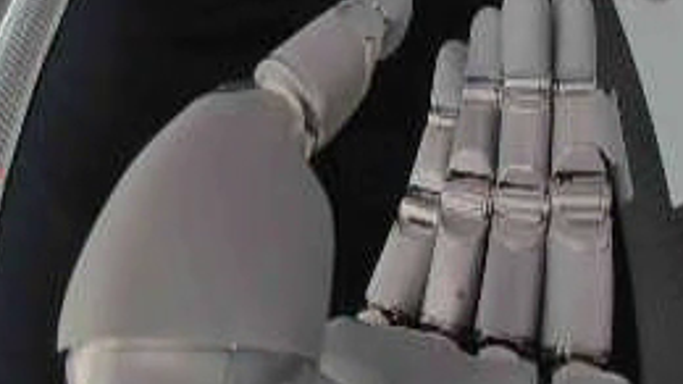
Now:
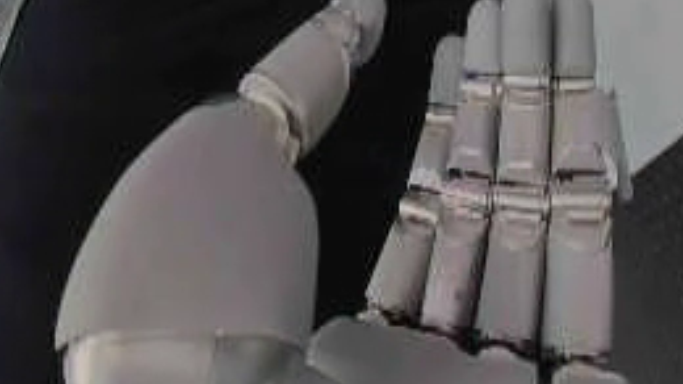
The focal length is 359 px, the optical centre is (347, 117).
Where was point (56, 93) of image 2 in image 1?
[114, 55]
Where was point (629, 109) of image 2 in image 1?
out of view
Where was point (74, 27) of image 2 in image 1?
out of view
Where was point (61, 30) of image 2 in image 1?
out of view
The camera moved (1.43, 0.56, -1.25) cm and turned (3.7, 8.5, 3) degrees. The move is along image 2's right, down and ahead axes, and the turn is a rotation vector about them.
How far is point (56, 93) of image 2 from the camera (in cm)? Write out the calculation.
Match in image 1: (114, 55)
Lens distortion: too large to triangulate
Depth ≈ 102.3 cm
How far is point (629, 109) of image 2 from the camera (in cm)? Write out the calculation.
Match in image 1: out of view, so can't triangulate
Depth ≈ 20.8 cm
